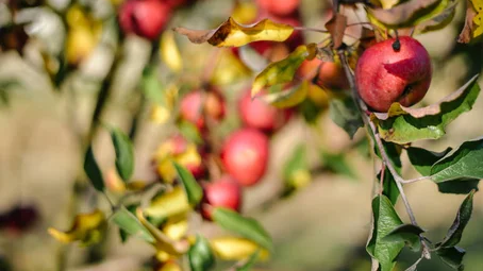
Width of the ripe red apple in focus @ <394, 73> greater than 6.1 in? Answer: No.
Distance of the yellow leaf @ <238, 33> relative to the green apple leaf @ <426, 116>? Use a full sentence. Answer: Going straight from the green apple leaf @ <426, 116> to the yellow leaf @ <238, 33> covers 6.6 in.
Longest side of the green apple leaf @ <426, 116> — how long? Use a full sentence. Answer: The physical length of the green apple leaf @ <426, 116> comes to roughly 3.2 in.
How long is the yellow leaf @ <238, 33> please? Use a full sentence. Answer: From one end to the other, the yellow leaf @ <238, 33> is roughly 3.8 in.
